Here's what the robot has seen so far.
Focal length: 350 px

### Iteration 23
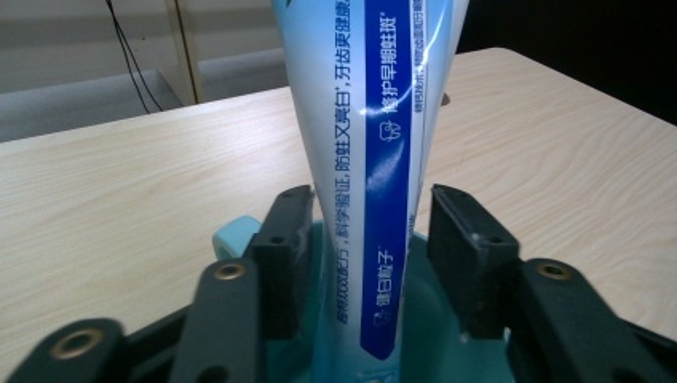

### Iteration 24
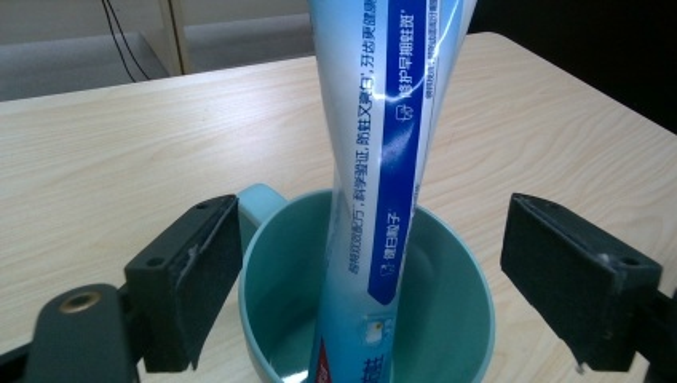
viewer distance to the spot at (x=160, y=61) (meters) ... 1.43
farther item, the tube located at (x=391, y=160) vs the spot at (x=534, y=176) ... spot at (x=534, y=176)
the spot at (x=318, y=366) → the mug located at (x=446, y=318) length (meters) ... 0.05
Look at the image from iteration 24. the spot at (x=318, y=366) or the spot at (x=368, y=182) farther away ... spot at (x=318, y=366)
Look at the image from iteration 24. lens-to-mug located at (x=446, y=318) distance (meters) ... 0.14
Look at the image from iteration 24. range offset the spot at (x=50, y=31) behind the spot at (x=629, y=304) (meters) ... 0.99
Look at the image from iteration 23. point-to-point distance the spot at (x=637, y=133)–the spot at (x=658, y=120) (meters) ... 0.07
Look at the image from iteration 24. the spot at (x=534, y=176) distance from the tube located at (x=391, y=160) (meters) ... 0.30
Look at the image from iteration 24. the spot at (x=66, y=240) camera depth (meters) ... 0.22
